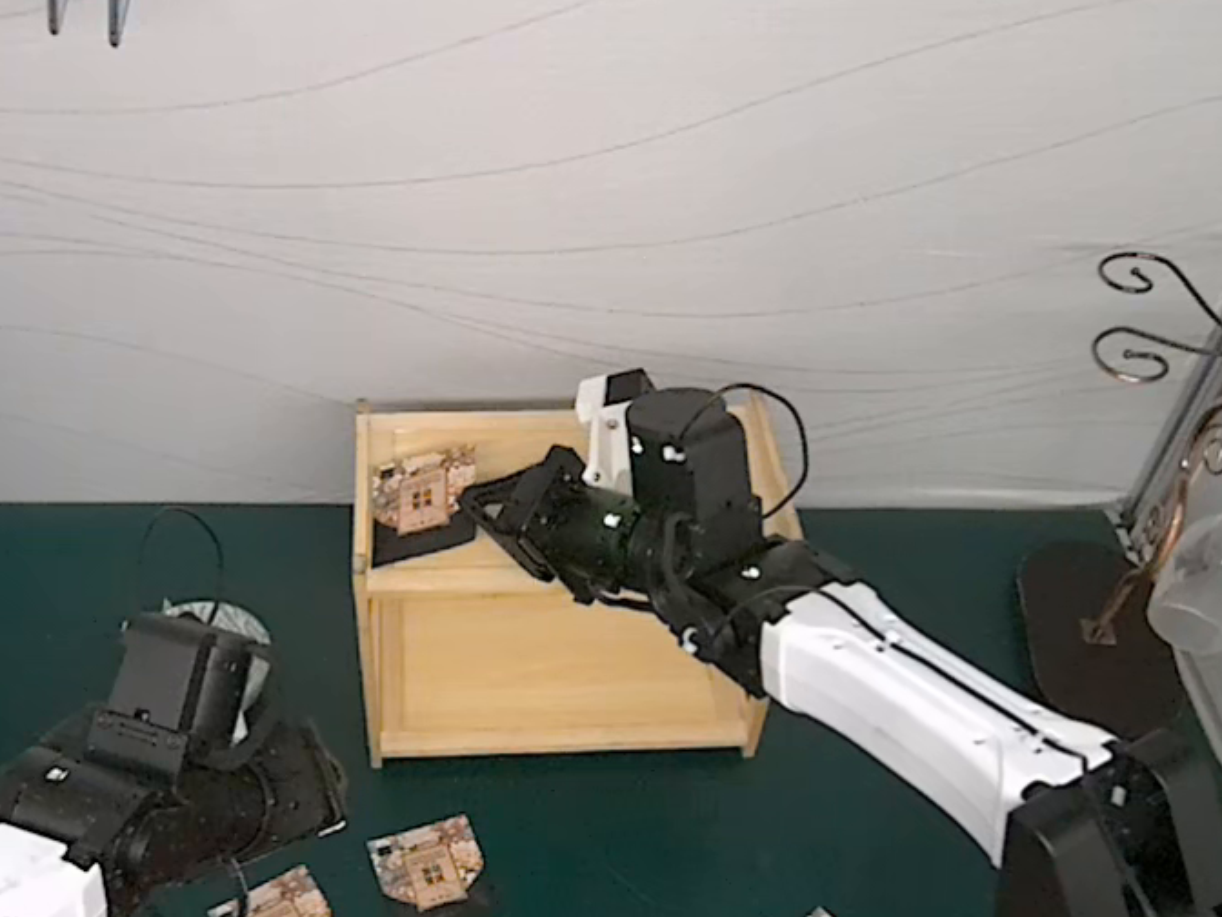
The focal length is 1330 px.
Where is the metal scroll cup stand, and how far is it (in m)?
(1131, 355), 0.877 m
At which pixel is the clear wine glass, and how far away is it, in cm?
(1215, 554), 91.8 cm
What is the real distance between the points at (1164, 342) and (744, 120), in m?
0.33
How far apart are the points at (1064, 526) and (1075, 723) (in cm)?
71.9
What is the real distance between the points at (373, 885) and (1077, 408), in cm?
76.2
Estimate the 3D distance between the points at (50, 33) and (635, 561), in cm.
44.8
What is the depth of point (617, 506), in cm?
81.0
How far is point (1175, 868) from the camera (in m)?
0.56
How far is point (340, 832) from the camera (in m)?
0.76
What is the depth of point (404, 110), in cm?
96.0
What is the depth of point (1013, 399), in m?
1.19
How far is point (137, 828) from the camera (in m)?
0.58
